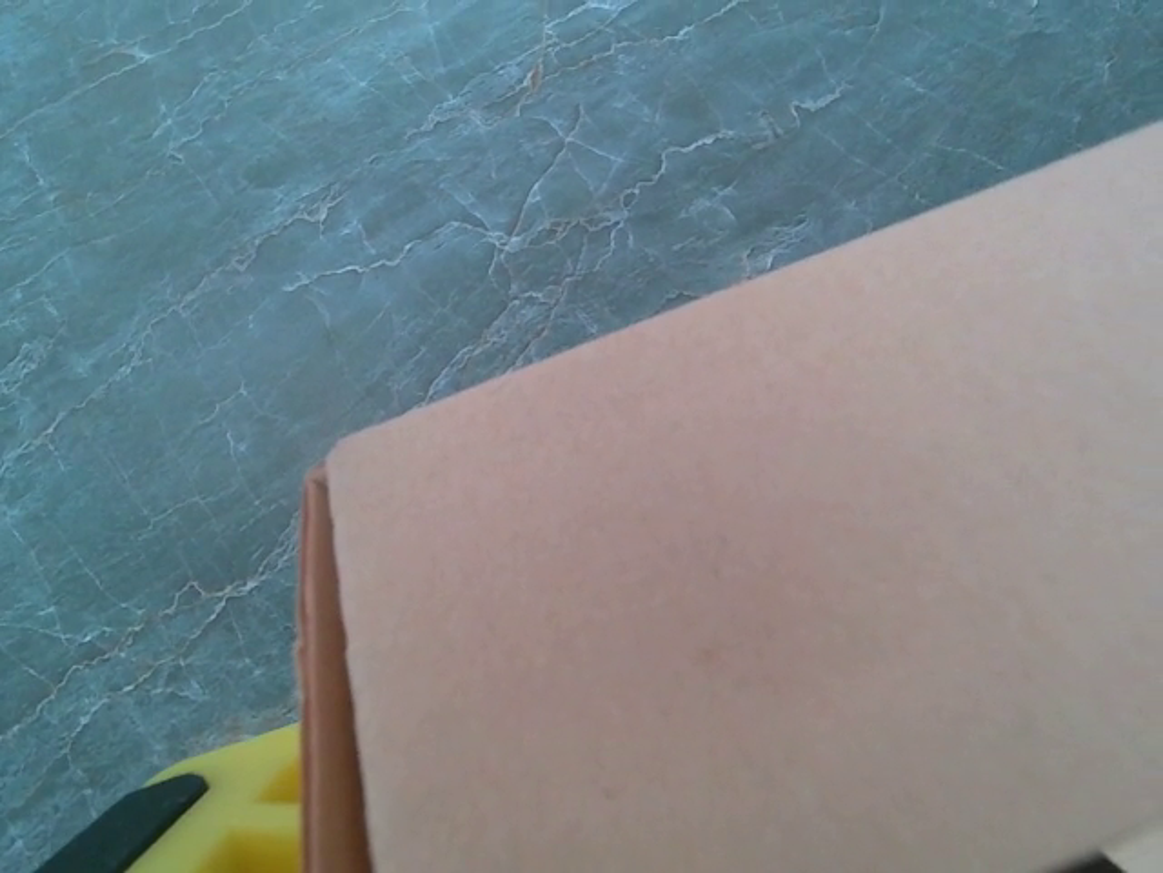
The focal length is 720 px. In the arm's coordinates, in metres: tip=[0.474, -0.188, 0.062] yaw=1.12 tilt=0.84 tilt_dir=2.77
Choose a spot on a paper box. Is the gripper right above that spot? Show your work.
Paper box: pixel (773, 581)
Going straight down, the gripper lands at: (581, 703)
Error right in the image ≈ 0.020 m
Error up in the image ≈ 0.007 m
Image right, in the arm's axes = (cos(yaw), sin(yaw)) = (cos(1.12), sin(1.12)) = (0.436, 0.900)
Image up, in the arm's axes = (-sin(yaw), cos(yaw)) = (-0.900, 0.436)
Move = error right × image right + error up × image up = 0.020 × (0.436, 0.900) + 0.007 × (-0.900, 0.436) = (0.002, 0.021) m
New position = tip + move = (0.474, -0.188) + (0.002, 0.021) = (0.476, -0.167) m
Distance to move = √(0.002² + 0.021²) = 0.021 m
Lined up (within 0.02 m)? 0.021 ≥ 0.02, so no
